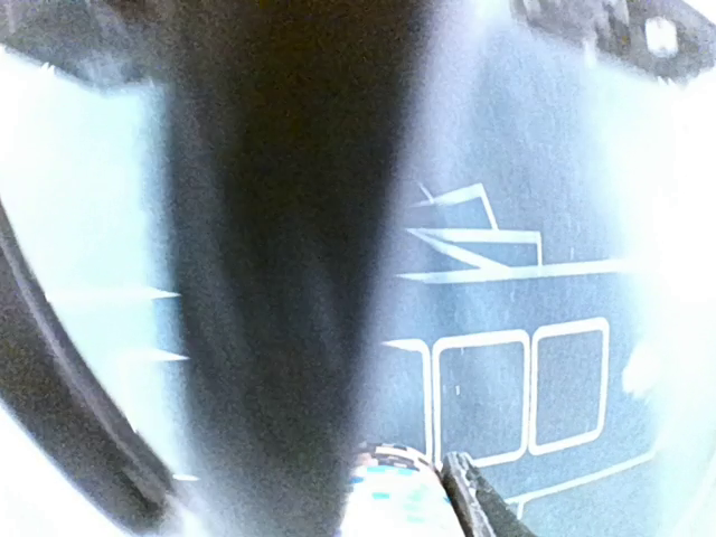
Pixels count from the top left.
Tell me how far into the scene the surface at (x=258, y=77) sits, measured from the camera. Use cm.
It's roughly 11.5 cm from the lens.

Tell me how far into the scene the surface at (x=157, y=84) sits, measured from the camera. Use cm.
It's roughly 11.2 cm from the lens.

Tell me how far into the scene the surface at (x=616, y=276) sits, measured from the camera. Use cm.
It's roughly 12.1 cm from the lens.

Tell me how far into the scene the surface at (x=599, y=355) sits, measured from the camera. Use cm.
It's roughly 12.0 cm from the lens.

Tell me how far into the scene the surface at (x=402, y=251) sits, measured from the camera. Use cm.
It's roughly 11.6 cm from the lens.

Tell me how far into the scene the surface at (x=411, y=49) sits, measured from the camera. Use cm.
It's roughly 11.8 cm from the lens.

